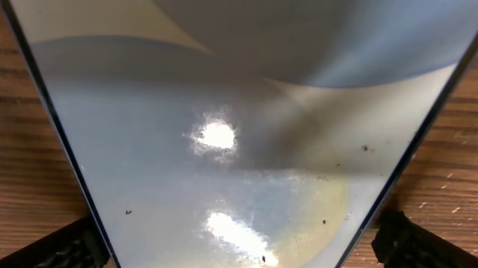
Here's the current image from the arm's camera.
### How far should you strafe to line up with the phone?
0.003 metres to the right

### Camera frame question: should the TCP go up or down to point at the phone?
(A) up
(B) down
A

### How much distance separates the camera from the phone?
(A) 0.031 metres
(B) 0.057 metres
B

